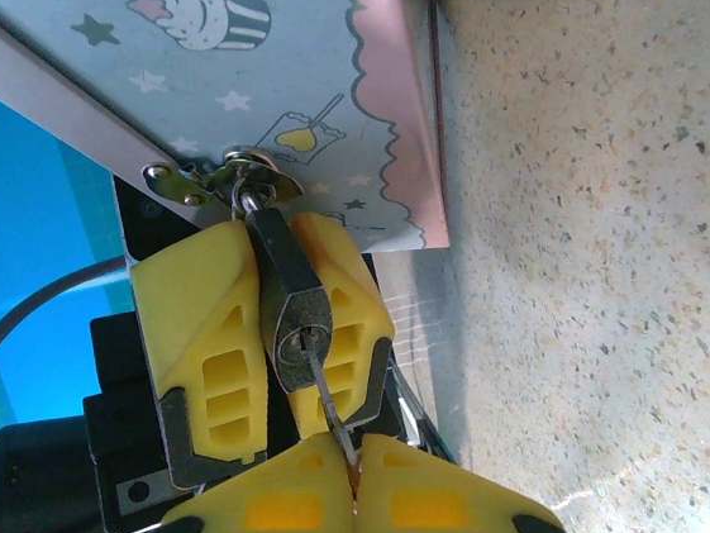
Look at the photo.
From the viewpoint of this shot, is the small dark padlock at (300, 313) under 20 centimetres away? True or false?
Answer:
true
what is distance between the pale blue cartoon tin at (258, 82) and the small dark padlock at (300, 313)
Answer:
4.4 centimetres
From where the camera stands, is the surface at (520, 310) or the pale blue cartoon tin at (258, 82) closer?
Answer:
the pale blue cartoon tin at (258, 82)
